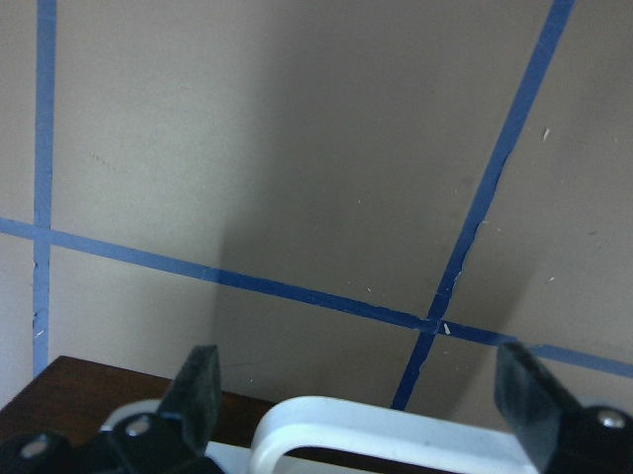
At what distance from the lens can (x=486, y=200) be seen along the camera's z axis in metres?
0.25

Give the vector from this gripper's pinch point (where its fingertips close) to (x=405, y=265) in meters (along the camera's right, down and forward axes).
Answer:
(0.035, -0.022, 0.108)

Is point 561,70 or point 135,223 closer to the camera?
point 561,70

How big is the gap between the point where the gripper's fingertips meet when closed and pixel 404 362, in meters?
0.15

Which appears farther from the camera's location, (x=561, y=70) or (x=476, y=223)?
(x=476, y=223)

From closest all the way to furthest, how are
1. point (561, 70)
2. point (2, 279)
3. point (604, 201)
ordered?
point (561, 70) < point (604, 201) < point (2, 279)

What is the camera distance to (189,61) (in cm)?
23.1

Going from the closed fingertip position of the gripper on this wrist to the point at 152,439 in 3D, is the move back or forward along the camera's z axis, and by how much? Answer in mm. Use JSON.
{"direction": "back", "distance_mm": 66}

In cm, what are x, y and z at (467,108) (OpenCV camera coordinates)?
(7.2, -6.4, 23.3)

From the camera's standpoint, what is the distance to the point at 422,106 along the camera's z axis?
0.766 ft

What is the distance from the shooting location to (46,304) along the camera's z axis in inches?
11.44

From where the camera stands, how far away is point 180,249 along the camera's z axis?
10.67 inches

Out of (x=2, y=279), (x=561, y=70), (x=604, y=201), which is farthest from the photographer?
(x=2, y=279)

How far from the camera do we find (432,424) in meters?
0.14

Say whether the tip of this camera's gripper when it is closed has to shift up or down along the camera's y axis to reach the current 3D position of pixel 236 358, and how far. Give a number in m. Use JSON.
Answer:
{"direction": "down", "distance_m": 0.041}

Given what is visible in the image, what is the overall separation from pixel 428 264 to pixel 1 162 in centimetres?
24.7

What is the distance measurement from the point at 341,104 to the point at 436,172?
0.06 m

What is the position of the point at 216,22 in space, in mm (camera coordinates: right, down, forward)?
(-52, -104, 224)

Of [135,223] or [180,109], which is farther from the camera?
[135,223]

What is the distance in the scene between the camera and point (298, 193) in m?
0.25

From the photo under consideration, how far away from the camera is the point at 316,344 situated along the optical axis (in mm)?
291

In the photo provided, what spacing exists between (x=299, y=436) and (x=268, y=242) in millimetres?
151

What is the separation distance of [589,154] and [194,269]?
0.23 meters

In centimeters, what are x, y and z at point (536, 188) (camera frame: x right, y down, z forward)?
(11.3, -2.5, 24.6)

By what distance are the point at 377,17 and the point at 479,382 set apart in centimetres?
22.5

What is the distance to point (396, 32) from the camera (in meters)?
0.22

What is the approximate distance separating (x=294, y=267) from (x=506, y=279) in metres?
0.12
